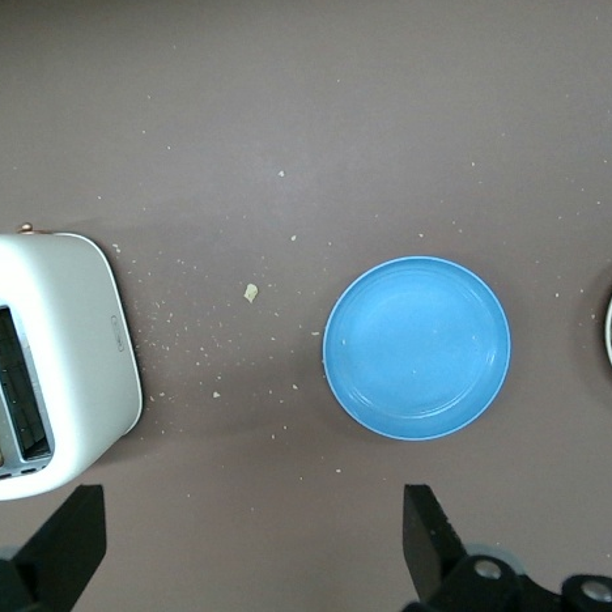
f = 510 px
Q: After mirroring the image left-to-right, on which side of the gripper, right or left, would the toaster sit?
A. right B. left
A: A
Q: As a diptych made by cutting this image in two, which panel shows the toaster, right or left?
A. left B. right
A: A
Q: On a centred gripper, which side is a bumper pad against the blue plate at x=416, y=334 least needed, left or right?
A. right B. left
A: B
